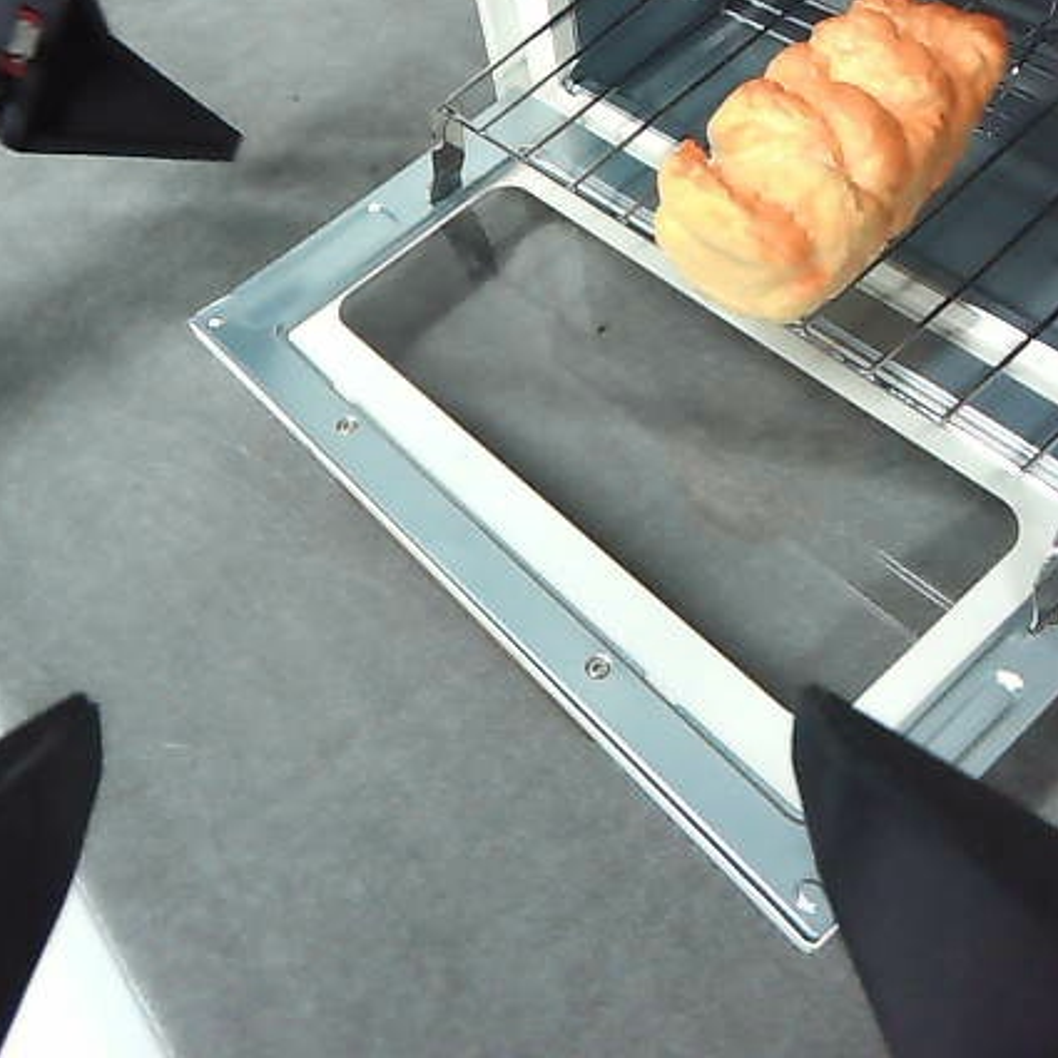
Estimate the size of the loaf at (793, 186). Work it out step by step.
Actual size ≈ 10.2 cm
Edge pixels: (694, 286), (967, 13)
Size in pixels = √((967 - 694)² + (286 - 13)²) = 386 px
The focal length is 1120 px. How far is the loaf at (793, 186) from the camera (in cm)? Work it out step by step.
Depth = focal length · actual size / size in pixels = 1120 · 10.2 / 386 = 29.6 cm
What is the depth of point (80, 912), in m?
0.341
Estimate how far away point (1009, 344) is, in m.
0.332
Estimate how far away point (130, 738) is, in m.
0.371
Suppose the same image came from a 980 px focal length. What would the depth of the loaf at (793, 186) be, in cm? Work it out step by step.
Depth = focal length · actual size / size in pixels = 980 · 10.2 / 386 = 25.9 cm
